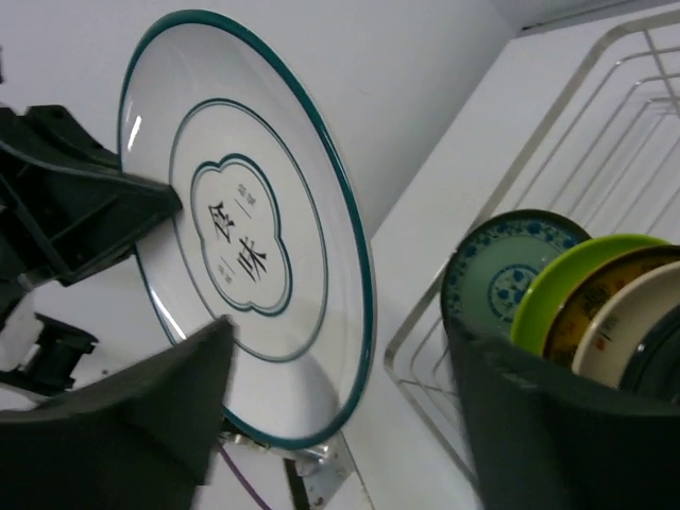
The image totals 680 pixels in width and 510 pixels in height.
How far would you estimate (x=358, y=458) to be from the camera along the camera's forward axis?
1.772 feet

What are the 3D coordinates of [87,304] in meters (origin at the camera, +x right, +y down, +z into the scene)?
(-0.471, 0.085, 0.758)

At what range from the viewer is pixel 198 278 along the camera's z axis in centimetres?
21.1

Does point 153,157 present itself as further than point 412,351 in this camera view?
No

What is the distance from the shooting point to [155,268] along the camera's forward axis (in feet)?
0.76

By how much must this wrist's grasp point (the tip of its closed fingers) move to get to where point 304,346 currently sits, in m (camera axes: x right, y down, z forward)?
(-0.013, 0.010, 0.006)

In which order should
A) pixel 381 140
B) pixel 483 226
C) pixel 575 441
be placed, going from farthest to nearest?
1. pixel 381 140
2. pixel 483 226
3. pixel 575 441

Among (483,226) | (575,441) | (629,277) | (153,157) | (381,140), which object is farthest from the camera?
(381,140)

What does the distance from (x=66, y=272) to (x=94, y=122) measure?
605 mm

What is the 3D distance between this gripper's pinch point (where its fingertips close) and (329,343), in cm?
1.0

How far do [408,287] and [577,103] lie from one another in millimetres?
338

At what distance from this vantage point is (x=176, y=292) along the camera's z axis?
0.736ft

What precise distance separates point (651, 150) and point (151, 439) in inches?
19.95

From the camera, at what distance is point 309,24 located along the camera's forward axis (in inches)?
30.18

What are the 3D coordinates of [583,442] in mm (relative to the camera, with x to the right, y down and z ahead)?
(36, 28, 63)

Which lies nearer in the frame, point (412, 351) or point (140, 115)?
point (140, 115)

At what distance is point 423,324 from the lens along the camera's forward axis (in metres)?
0.57

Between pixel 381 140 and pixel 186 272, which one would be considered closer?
pixel 186 272

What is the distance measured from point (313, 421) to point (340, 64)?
2.561 ft

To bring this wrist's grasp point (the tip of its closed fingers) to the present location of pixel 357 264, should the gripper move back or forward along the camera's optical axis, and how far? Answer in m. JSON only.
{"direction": "back", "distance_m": 0.029}

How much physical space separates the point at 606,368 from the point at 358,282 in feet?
0.60

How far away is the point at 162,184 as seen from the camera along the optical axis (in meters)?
0.21

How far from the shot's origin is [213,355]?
0.12 metres

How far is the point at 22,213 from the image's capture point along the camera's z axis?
21.8cm

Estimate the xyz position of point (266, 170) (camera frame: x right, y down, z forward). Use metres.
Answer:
(-0.029, -0.032, 0.154)

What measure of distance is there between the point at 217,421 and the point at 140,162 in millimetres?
152

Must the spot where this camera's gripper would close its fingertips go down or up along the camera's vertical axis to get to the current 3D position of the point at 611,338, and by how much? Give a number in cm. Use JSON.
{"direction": "down", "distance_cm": 2.1}
